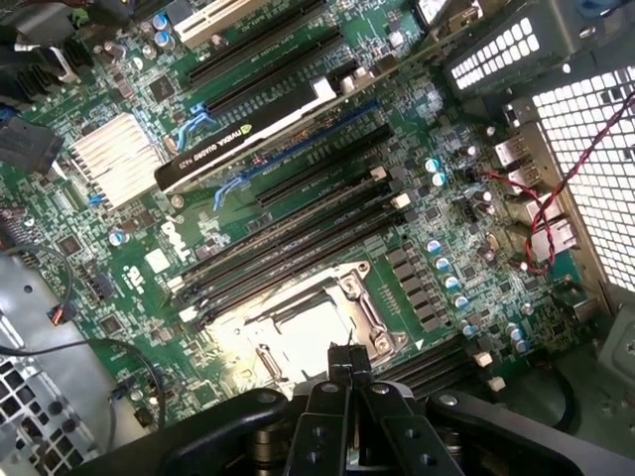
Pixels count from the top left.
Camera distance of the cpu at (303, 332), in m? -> 0.255 metres
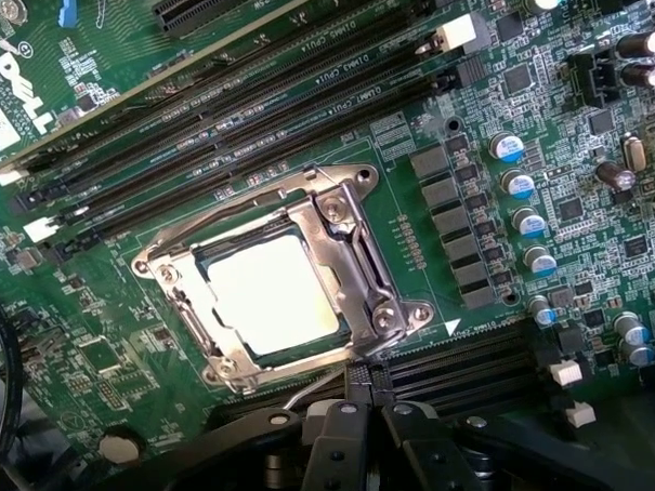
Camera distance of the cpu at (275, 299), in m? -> 0.158 metres
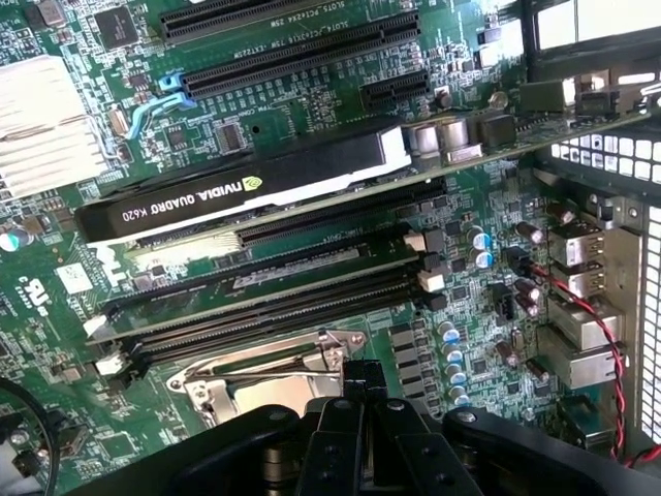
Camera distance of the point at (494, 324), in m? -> 0.206 metres
